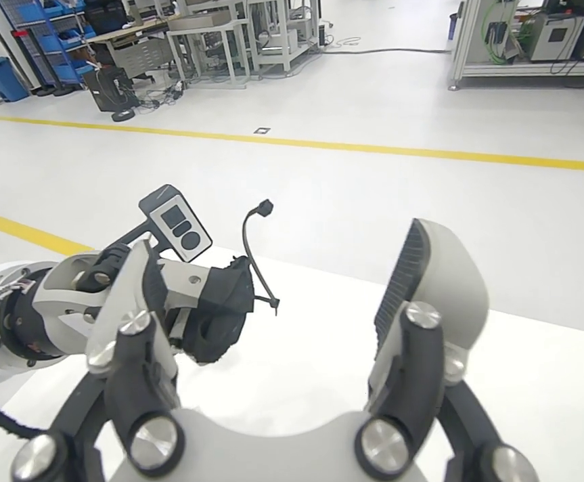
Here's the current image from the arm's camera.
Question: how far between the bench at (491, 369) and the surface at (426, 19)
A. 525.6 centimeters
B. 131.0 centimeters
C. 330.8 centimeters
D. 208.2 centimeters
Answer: A

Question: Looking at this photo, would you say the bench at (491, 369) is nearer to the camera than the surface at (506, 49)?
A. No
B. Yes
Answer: B

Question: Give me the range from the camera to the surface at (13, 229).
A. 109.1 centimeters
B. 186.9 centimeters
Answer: B

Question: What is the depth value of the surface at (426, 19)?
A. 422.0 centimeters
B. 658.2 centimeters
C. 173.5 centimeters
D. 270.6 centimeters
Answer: A

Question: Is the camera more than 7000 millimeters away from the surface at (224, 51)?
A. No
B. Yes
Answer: A

